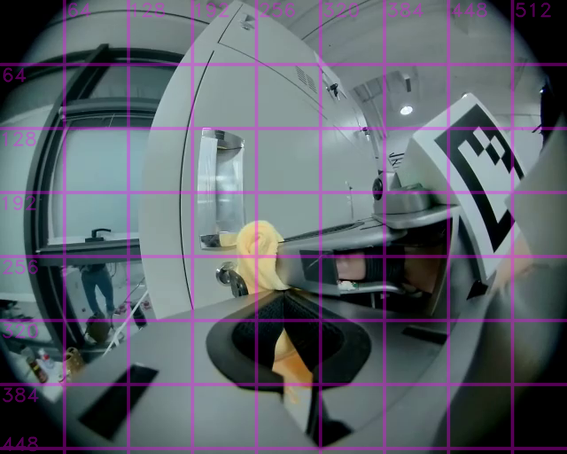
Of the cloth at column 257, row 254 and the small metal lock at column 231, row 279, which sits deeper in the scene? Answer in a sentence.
The small metal lock is farther.
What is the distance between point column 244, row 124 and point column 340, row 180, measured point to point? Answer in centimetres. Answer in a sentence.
The distance is about 22.7 centimeters.
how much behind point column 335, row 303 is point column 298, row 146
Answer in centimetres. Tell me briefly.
Estimated 10.7 centimeters.
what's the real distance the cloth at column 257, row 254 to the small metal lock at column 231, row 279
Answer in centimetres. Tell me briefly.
Just about 5.1 centimeters.
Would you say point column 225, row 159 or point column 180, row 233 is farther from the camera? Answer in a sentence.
It's point column 225, row 159.
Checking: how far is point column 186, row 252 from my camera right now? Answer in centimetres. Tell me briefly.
Approximately 9.2 centimeters.
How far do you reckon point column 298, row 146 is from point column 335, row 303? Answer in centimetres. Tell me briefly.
Best guess: 20.3 centimeters.
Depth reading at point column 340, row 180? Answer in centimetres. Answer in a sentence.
That's 27.5 centimeters.
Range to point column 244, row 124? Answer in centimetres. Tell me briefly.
About 12.6 centimeters from the camera.
